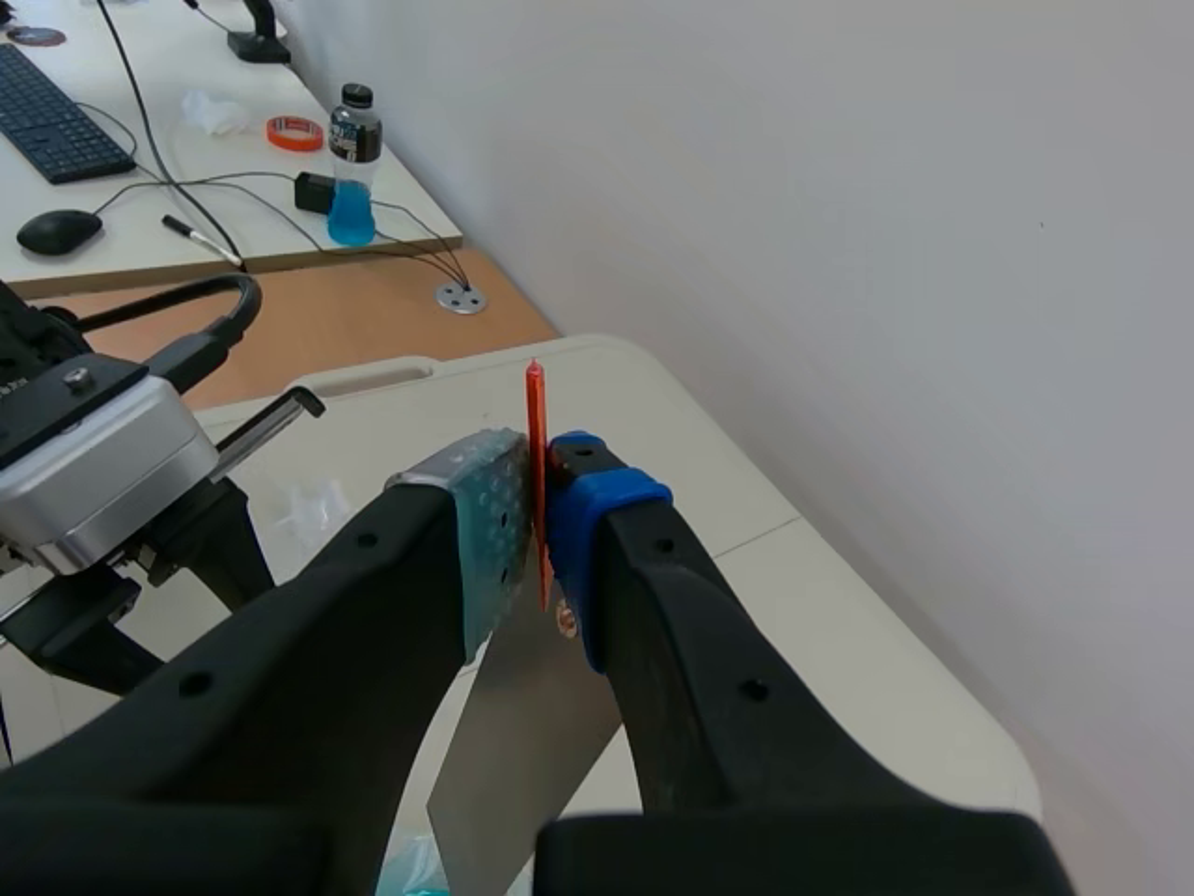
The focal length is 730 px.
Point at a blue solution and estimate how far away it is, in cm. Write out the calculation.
Position in the image: (349, 223)
Opposite edges: (351, 182), (351, 245)
Apparent size = 245 - 182 = 63 px
Real size ~ 9.1 cm
Depth = focal length * real size / apparent size = 730 * 9.1 / 63 = 105.4 cm
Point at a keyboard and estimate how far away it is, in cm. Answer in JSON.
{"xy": [43, 122], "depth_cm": 106.7}
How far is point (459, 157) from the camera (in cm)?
117.7
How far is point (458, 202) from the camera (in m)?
1.221
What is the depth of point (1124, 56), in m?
0.483
